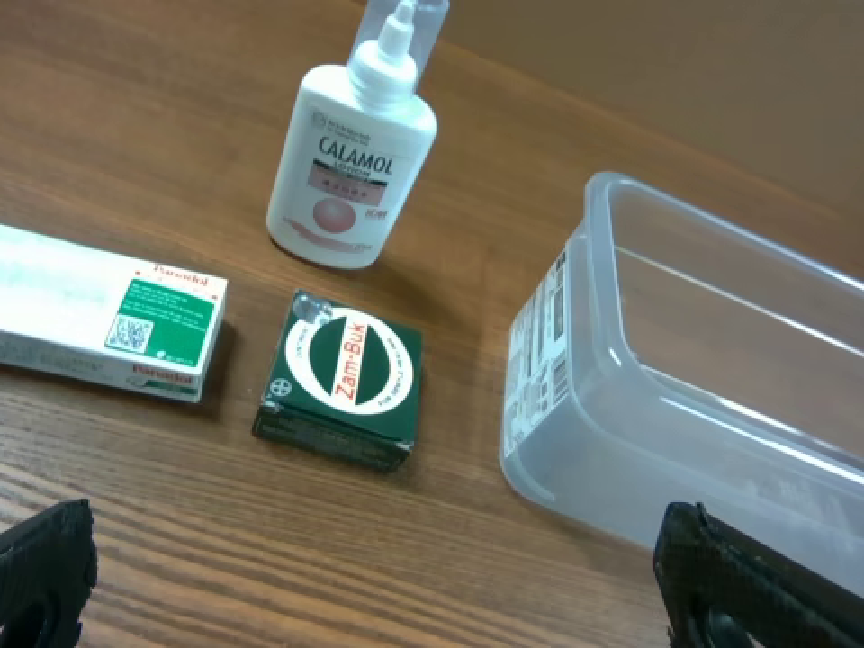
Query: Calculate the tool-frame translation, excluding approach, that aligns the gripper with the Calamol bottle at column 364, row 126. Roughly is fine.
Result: Left by 1 cm, then up by 4 cm
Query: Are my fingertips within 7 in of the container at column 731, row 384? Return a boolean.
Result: False
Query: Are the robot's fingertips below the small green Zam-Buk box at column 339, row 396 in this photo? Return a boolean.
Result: True
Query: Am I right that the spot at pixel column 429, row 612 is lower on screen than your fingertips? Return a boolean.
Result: True
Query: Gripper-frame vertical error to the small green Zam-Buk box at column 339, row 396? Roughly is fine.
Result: Down by 5 cm
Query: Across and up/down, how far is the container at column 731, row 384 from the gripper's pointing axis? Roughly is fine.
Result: Right by 20 cm, then down by 11 cm
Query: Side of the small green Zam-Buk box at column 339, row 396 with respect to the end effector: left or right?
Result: Left
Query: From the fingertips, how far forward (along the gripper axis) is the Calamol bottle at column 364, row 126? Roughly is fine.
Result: Approx. 18 cm
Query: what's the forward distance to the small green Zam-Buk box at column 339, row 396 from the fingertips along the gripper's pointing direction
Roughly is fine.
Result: Approx. 12 cm
